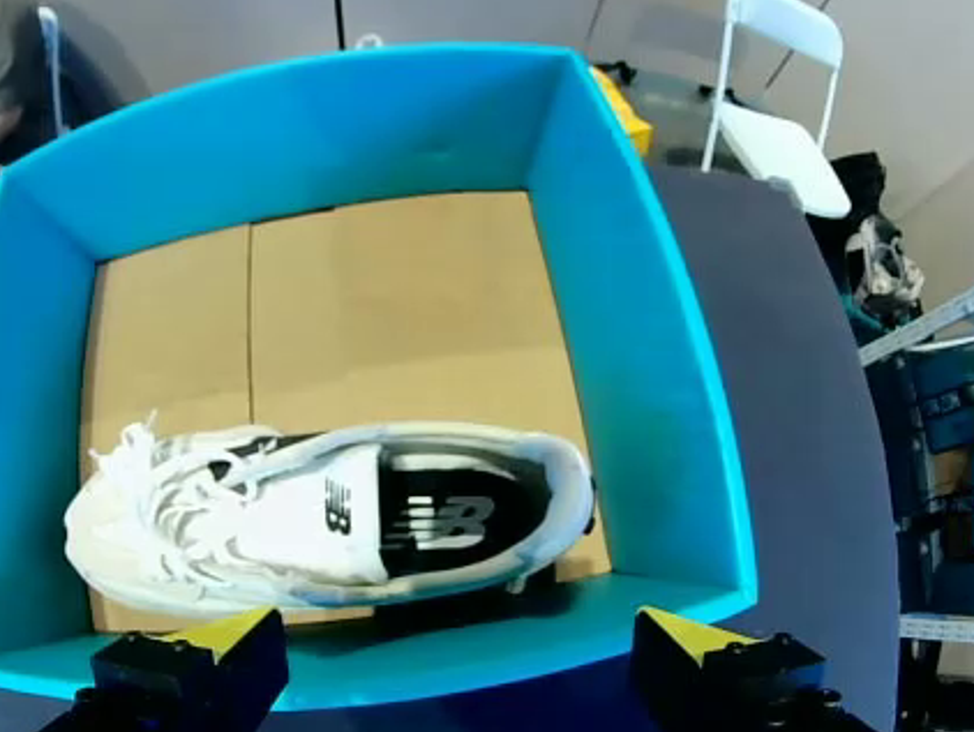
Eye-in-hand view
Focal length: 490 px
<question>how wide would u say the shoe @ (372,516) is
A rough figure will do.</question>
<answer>approximately 0.07 meters</answer>
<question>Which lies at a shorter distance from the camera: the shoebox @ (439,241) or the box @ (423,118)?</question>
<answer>the box</answer>
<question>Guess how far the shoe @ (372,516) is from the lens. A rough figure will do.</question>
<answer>approximately 0.18 meters</answer>
